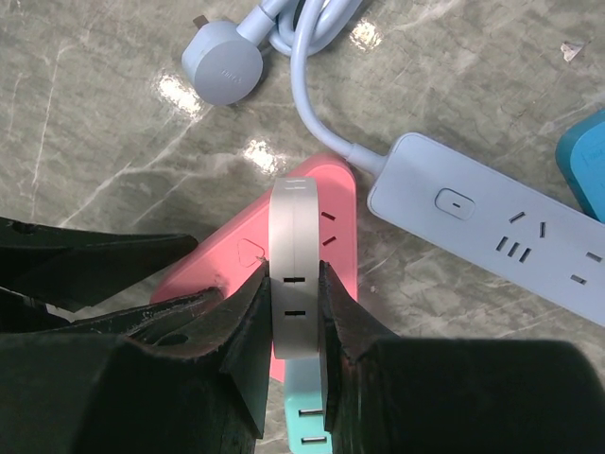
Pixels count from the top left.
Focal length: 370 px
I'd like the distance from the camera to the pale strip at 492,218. 176 mm.
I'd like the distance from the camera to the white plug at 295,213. 120 mm.
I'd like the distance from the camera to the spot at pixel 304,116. 175 mm.
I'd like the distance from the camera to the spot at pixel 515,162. 193 mm.
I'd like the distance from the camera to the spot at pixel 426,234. 182 mm.
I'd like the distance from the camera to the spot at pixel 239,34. 168 mm.
